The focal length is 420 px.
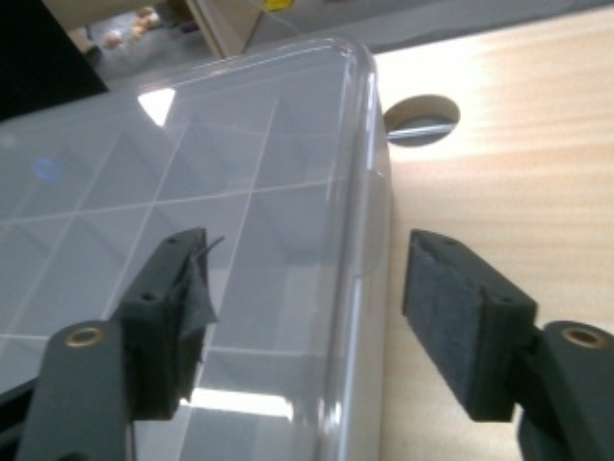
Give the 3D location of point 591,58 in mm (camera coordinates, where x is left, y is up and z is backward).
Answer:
(-169, 103, -265)

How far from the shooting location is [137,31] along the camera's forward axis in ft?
7.44

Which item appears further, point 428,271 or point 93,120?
point 93,120

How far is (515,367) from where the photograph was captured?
75 millimetres

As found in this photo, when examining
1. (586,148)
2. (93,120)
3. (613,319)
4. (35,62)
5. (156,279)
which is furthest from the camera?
(35,62)

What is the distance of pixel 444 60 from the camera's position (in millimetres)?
305

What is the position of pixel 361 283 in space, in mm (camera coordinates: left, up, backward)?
(-17, -16, -132)

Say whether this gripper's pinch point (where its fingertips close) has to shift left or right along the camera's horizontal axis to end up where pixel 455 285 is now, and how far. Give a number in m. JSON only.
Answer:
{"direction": "right", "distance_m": 0.031}

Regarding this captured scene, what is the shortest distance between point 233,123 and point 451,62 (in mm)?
166

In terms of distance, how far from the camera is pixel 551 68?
27.0 centimetres

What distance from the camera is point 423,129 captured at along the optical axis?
0.29 m

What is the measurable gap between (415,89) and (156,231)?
0.20 meters

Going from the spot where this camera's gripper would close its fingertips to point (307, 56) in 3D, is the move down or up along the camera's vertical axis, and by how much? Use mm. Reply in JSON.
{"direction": "up", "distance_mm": 107}

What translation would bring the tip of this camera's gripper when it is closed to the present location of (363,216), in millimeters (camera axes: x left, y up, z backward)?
(-21, 13, -32)

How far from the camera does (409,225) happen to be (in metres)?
0.24

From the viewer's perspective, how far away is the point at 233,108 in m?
0.24

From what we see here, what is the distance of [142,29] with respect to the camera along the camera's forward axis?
2266 millimetres

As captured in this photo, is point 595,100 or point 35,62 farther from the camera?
point 35,62

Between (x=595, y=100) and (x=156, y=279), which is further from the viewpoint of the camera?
(x=595, y=100)

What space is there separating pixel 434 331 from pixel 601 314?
0.443 feet

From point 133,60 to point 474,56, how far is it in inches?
86.79

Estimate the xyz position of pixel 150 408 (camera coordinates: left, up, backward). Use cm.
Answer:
(2.8, -3.2, -7.2)

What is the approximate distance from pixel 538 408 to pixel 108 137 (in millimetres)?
280

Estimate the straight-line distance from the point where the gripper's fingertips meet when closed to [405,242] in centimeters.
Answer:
13.1

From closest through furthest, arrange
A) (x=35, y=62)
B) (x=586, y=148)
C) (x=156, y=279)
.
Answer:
(x=156, y=279) < (x=586, y=148) < (x=35, y=62)

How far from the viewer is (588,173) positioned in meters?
0.22

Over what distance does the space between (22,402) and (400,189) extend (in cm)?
22.2
